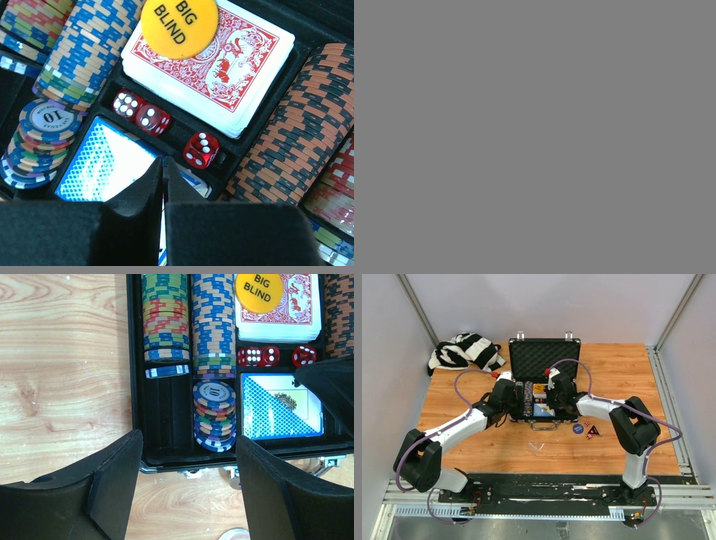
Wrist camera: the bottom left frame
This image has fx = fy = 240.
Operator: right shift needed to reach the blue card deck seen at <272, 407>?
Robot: yes
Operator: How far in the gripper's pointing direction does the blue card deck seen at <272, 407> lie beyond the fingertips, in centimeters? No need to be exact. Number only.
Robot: 7
